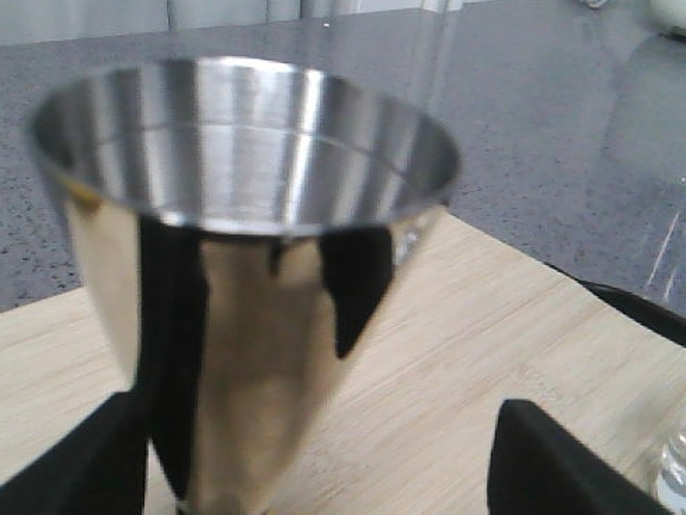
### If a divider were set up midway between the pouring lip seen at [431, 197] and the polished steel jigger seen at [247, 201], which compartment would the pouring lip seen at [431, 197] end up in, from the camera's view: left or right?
right

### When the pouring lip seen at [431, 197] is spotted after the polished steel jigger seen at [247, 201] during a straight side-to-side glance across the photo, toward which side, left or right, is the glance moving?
right

